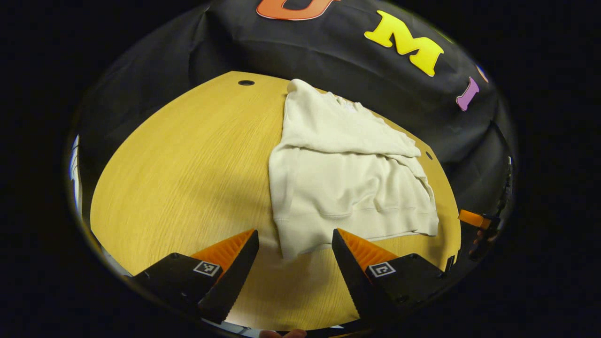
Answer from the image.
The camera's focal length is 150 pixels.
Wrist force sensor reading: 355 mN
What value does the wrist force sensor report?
355 mN
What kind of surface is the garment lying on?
A light wooden tabletop.
how far is the tabletop at <188, 173> from the white garment at <347, 183> in real life
About 22.9 centimeters
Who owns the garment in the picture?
Can't tell from the photo.
distance from camera to the spot at <282, 67>?
About 42.6 centimeters
distance camera the tabletop at <188, 173>
About 16.1 centimeters
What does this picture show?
A cream garment lies on a wooden table in front of a two-fingered black and orange gripper, with colorful letters on a dark backdrop behind it.
